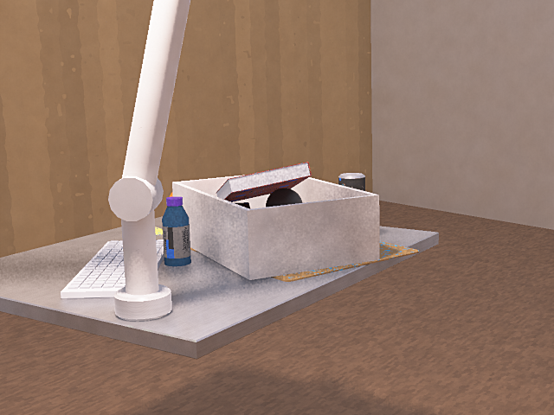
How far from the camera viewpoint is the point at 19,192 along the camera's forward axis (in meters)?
4.506

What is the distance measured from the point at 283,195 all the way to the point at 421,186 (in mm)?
4218

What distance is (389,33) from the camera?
578.0cm

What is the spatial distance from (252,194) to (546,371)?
5.288 ft

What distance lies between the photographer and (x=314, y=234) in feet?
4.801

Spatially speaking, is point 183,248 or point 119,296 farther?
point 183,248

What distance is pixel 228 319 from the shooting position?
1.224 m

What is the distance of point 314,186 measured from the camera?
1709 millimetres

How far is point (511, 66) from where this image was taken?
16.516ft

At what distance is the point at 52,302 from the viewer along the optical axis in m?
1.338

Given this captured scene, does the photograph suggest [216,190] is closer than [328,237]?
No

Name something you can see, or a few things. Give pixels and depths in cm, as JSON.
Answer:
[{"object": "bottle", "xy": [176, 233], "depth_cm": 152.7}]

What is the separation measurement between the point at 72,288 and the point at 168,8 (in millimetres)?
488

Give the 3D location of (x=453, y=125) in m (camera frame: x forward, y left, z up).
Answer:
(5.450, -1.142, 0.530)

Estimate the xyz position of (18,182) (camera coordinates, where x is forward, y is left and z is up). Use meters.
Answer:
(4.496, 1.382, 0.132)

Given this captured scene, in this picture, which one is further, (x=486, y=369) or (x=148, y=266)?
(x=486, y=369)

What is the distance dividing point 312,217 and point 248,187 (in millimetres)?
144

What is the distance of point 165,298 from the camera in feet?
4.076
